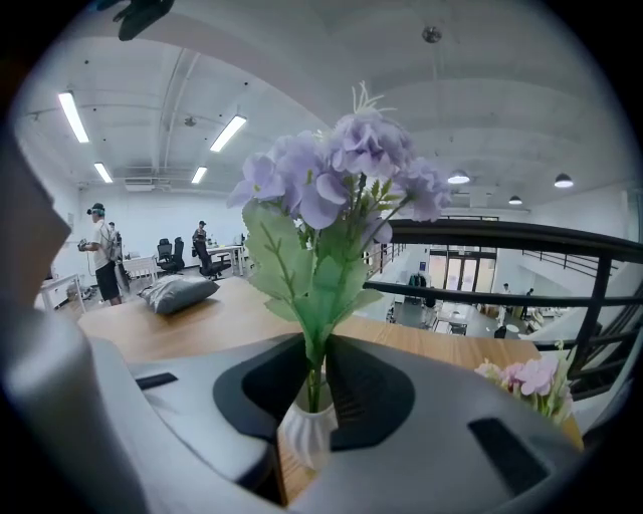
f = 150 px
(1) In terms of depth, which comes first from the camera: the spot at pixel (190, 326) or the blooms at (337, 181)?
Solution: The blooms at (337, 181), it seems.
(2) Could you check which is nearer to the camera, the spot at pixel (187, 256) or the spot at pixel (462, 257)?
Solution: The closer one is the spot at pixel (187, 256).
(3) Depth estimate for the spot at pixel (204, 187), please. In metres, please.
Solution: It's about 4.15 meters away.
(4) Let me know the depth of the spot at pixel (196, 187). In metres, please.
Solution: It's roughly 3.92 meters from the lens.
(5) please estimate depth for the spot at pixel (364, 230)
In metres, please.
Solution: 0.11 meters.
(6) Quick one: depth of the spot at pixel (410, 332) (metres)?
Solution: Around 0.30 meters.
